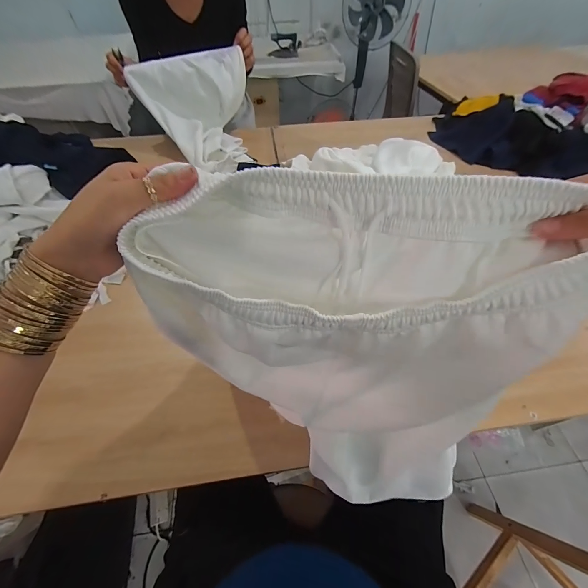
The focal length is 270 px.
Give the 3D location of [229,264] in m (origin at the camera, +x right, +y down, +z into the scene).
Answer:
(-0.059, -0.027, 0.248)

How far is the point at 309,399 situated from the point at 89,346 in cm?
48.7

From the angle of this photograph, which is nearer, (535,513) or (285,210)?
(285,210)

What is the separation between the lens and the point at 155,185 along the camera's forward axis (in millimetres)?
199

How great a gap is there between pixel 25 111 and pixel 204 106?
3.401ft

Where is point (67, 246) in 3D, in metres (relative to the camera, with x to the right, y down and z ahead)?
(-0.166, -0.035, 0.199)

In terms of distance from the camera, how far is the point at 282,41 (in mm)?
1639

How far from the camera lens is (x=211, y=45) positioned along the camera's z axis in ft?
3.345

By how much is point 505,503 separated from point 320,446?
41.99 inches

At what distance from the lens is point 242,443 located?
448 millimetres

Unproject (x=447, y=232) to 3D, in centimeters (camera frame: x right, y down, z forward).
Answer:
(11.4, -4.6, 20.1)

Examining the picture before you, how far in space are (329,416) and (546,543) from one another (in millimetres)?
790

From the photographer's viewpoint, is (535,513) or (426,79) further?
(426,79)

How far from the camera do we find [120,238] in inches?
7.79

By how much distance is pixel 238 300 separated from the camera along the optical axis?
0.227 meters

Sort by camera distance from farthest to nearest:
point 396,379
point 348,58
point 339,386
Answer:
point 348,58
point 339,386
point 396,379

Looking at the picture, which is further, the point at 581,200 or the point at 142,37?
the point at 142,37

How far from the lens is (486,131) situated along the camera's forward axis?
0.937 metres

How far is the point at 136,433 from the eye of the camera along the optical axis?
1.492ft

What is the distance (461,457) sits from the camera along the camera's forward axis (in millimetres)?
1091

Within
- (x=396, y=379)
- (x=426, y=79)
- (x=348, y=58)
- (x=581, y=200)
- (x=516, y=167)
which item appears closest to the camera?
(x=581, y=200)

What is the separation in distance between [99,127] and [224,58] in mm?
1105

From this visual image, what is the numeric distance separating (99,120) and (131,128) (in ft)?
0.493
